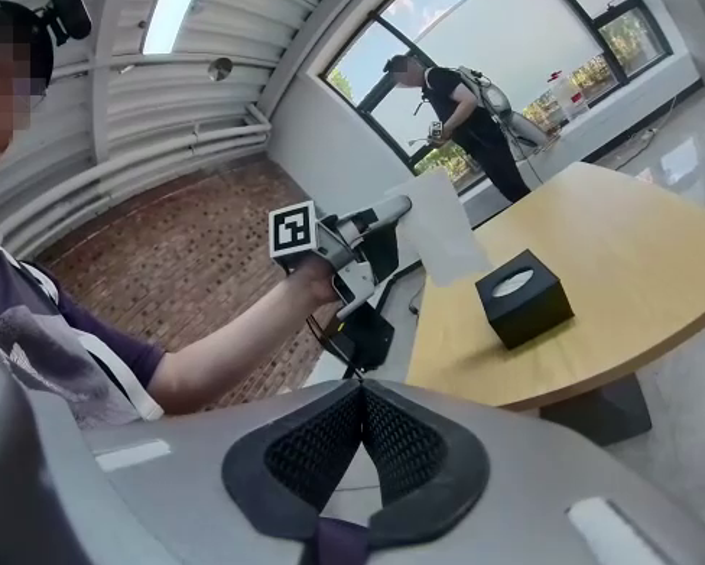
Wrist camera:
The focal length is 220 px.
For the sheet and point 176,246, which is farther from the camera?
I'd go with point 176,246.
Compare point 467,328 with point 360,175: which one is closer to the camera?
Point 467,328 is closer.
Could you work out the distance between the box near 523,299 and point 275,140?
About 308cm apart.
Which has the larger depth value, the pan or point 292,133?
I can't spot any pan.
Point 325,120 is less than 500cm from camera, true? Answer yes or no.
yes
